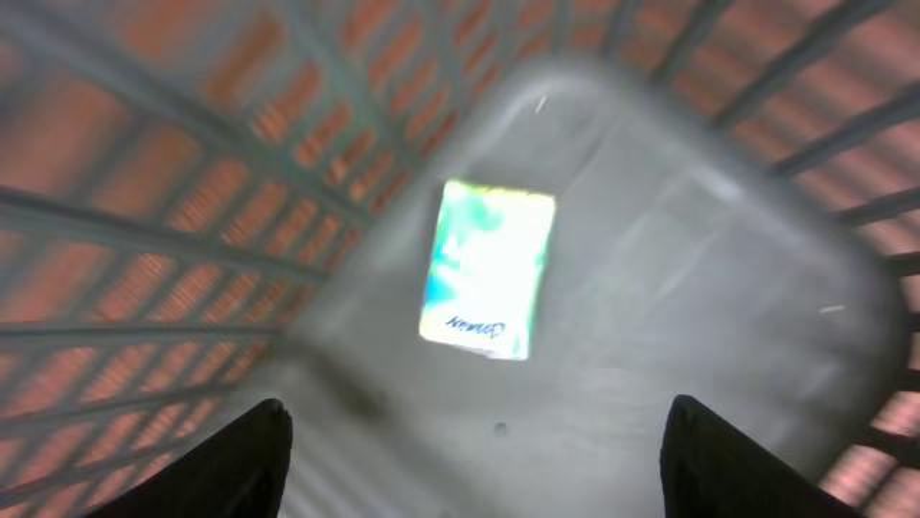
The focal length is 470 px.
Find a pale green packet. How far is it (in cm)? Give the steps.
Position in the image: (493, 217)
Edges: (472, 348), (501, 188)
Size in the image = √((501 - 472)² + (348 - 188)²) = 163 px
True size ≈ 7.6 cm
Depth = focal length × true size / size in the image = 470 × 7.6 / 163 = 21.9 cm
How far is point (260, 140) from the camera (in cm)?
13.5
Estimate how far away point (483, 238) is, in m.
0.21
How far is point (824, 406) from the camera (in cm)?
21.7
